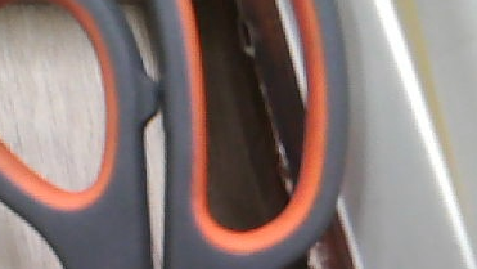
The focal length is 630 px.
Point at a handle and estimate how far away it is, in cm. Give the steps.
Position in the image: (217, 265)
Edges: (167, 169), (343, 160)
Apparent span = sqrt((343 - 167)^2 + (169 - 160)^2) = 176 px
True span ≈ 2.8 cm
Distance from the camera = focal length * true span / apparent span = 630 * 2.8 / 176 = 10.0 cm
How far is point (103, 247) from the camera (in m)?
0.10
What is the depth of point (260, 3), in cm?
13.1
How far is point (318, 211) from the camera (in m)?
0.10
